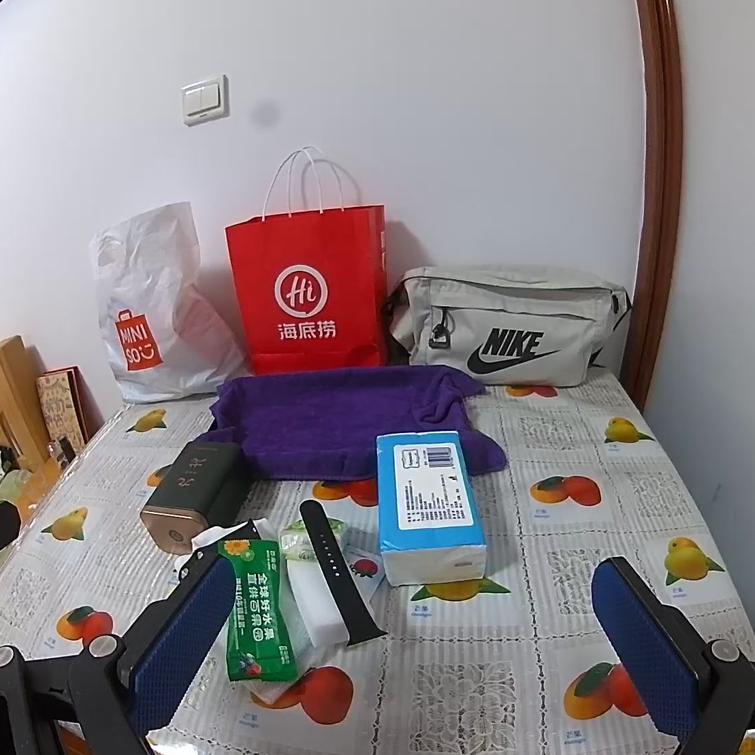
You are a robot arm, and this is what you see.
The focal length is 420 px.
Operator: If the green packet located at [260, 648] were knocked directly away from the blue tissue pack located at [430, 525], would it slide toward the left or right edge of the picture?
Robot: left
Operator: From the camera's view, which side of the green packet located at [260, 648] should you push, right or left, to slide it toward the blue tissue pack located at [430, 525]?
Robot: left
